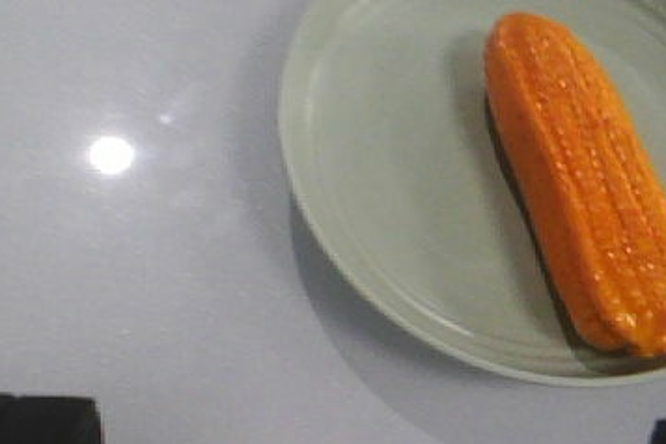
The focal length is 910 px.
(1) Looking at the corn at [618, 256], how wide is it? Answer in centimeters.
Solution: Roughly 4.4 cm.
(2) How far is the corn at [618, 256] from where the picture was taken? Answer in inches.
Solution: The camera is 11.5 in from the corn at [618, 256].
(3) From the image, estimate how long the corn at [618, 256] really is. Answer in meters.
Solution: 0.132 m, roughly.
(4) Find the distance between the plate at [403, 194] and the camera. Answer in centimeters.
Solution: Roughly 32.9 cm from the viewpoint.
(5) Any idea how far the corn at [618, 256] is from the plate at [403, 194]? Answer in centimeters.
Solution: roughly 8.0 cm
